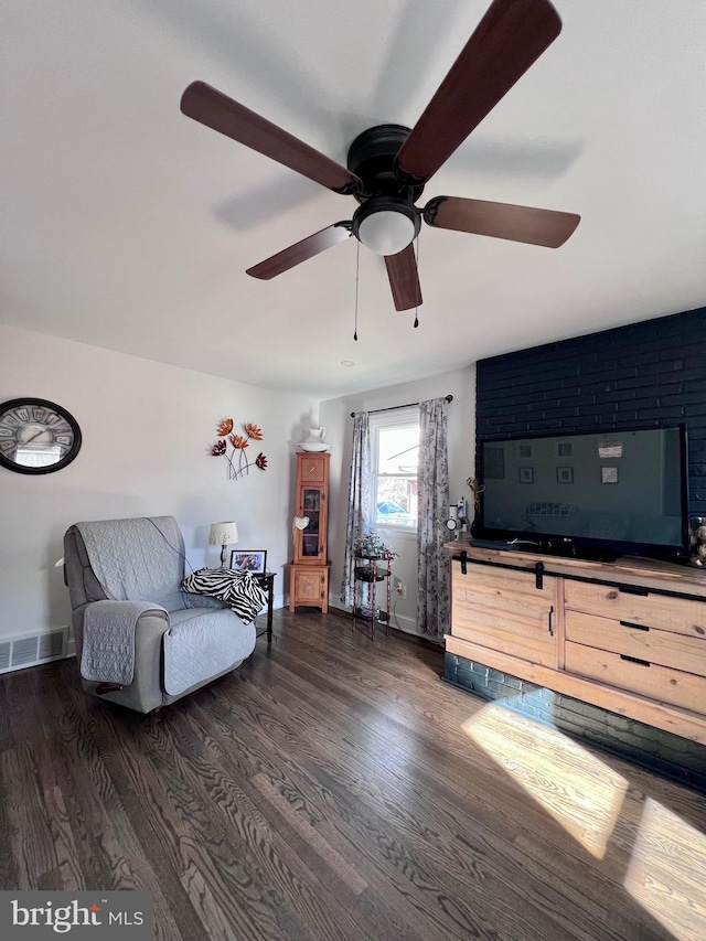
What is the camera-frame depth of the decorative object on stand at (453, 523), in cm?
287.5
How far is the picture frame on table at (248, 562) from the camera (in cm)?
343.4
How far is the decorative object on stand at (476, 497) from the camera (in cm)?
291.8
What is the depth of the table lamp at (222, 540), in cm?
306.6
